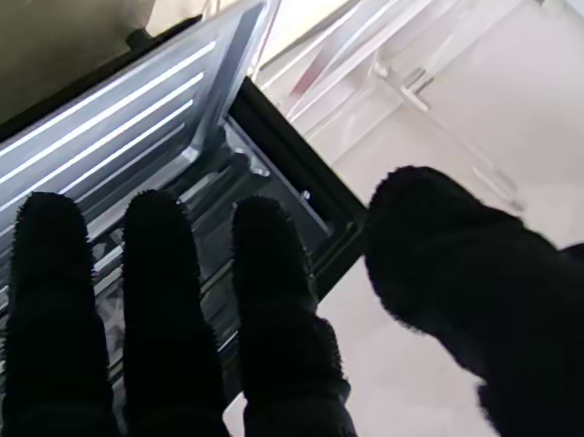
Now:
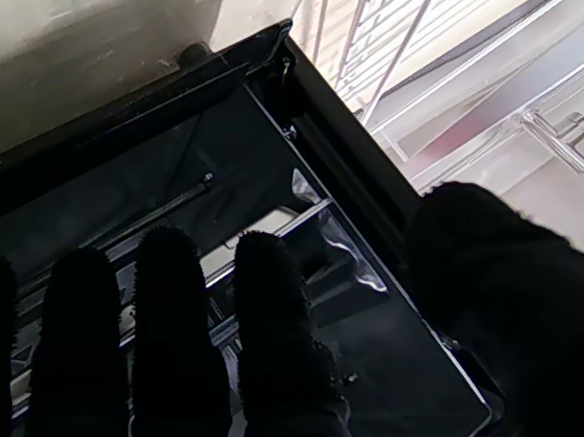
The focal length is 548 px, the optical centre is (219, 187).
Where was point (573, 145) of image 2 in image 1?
[417, 93]
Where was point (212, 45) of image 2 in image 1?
[149, 31]
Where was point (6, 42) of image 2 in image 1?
[37, 34]
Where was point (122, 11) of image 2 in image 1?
[99, 11]
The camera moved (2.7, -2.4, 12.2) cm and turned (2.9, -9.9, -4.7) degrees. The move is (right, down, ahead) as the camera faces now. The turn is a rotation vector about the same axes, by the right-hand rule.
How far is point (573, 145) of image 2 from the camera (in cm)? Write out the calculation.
Same point in image 1: (417, 93)
Lens distortion: small
Corrected for the turn = (417, 93) rotated by (-2.9, 9.9, 4.7) degrees = (537, 137)
Parallax in x = 537 - 573 = -36 px
Pixels from centre = 537 - 219 = 318 px
Depth = (focal length * move right - pixels from centre * move ahead) / parallax = (548 * 2.7 - 318 * 12.2) / (-36) = (1479.6 - 3879.6) / (-36) = -2400 / (-36) = 66.7 cm
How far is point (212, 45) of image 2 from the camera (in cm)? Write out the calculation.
Same point in image 1: (149, 31)
Lens distortion: small
Corrected for the turn = (149, 31) rotated by (-2.9, 9.9, 4.7) degrees = (256, 60)
Parallax in x = 256 - 212 = 44 px
Pixels from centre = 256 - 219 = 37 px
Depth = (focal length * move right - pixels from centre * move ahead) / parallax = (548 * 2.7 - 37 * 12.2) / 44 = (1479.6 - 451.4) / 44 = 1028.2 / 44 = 23.4 cm
